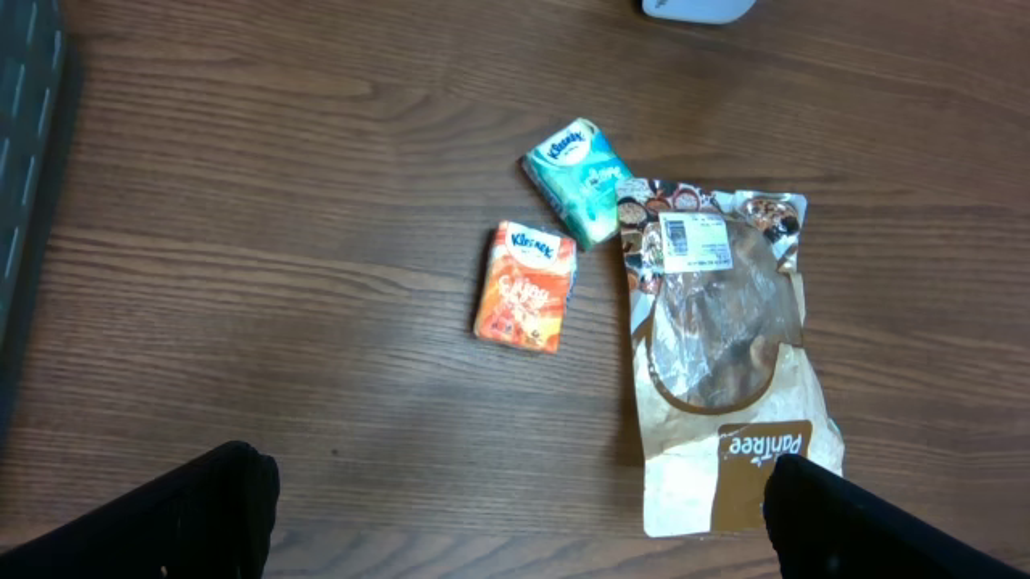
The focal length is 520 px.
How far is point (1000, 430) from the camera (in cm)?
42.4
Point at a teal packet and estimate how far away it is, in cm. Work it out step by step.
Pixel: (573, 168)
Edges: (552, 136), (617, 224)
Size in pixels = √((617 − 552)² + (224 − 136)²) = 109 px
Physical size ≈ 7.1 cm
Distance from the camera = focal length × physical size / size in pixels = 520 × 7.1 / 109 = 33.9 cm
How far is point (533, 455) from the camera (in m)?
0.336
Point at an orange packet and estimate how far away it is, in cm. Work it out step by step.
Pixel: (531, 267)
Edges: (514, 344), (540, 230)
Size in pixels = √((540 − 514)² + (344 − 230)²) = 117 px
Physical size ≈ 7.2 cm
Distance from the camera = focal length × physical size / size in pixels = 520 × 7.2 / 117 = 32.0 cm
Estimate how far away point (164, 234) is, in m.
0.304
